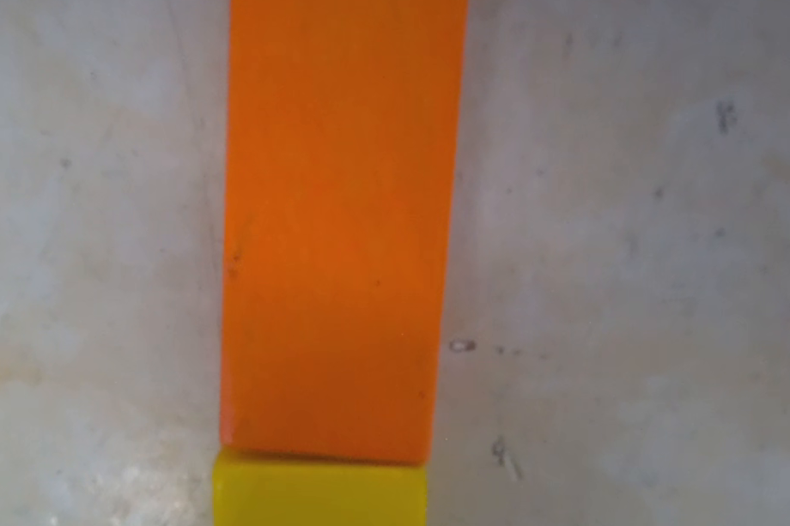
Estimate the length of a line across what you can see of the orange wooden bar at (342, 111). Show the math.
Actual size ≈ 2.8 cm
Edge pixels: (228, 108), (456, 115)
Apparent size = √((456 - 228)² + (115 - 108)²) = 228 px
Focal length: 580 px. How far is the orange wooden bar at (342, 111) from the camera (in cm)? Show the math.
Distance from the camera = focal length · actual size / apparent size = 580 · 2.8 / 228 = 7.1 cm
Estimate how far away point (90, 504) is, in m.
0.097
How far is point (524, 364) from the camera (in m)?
0.088
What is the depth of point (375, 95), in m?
0.071
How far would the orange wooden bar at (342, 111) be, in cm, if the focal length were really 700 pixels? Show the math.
Distance from the camera = focal length · actual size / apparent size = 700 · 2.8 / 228 = 8.6 cm
